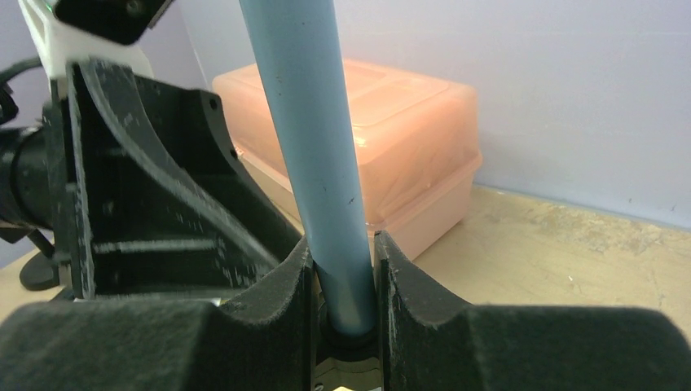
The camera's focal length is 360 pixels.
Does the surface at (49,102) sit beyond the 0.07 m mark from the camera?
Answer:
Yes.
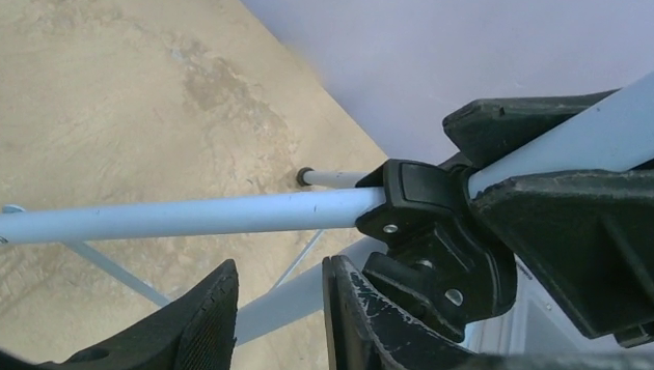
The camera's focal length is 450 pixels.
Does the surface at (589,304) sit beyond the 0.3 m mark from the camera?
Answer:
No.
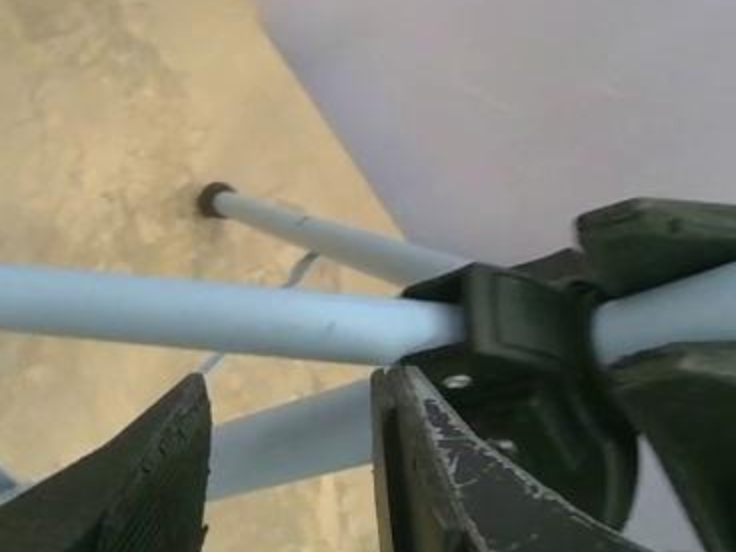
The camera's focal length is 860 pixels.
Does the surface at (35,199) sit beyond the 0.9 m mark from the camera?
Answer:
No.
